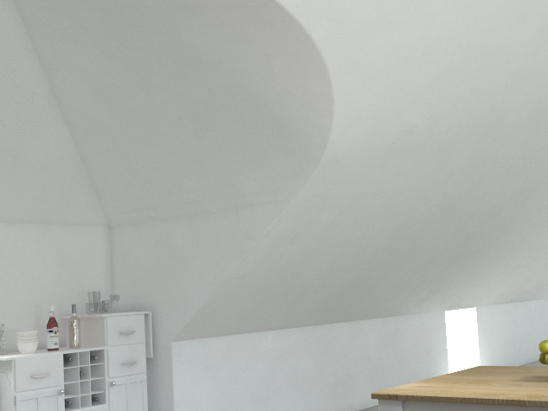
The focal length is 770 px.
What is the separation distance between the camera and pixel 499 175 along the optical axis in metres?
6.81

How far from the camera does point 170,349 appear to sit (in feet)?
19.7

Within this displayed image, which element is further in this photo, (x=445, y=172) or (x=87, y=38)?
(x=445, y=172)

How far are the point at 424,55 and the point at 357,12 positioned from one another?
2.63 feet

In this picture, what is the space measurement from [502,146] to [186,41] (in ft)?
10.3

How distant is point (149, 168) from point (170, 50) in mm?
1370

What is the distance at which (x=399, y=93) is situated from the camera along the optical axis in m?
4.89

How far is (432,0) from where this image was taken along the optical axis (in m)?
4.30

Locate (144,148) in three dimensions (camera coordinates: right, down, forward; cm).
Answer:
(-91, -40, 551)

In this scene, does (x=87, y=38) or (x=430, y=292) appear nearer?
(x=87, y=38)

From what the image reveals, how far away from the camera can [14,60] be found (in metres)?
4.95

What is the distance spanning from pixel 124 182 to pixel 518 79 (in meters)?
3.05

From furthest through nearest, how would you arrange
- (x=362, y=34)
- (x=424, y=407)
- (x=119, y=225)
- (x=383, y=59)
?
1. (x=119, y=225)
2. (x=383, y=59)
3. (x=362, y=34)
4. (x=424, y=407)

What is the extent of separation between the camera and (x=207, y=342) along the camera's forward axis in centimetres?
626

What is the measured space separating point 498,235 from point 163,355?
397 centimetres

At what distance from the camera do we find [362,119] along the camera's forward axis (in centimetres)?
490

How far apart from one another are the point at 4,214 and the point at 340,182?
248 centimetres

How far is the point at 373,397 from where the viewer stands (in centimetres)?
315

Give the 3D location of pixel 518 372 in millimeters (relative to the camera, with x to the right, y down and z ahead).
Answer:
(1154, 788, 3522)

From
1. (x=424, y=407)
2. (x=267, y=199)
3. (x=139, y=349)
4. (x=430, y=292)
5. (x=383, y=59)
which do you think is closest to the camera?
(x=424, y=407)

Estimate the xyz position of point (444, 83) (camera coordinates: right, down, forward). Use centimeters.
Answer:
(114, -81, 507)

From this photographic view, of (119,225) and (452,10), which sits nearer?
(452,10)

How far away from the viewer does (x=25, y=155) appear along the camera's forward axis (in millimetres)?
5526
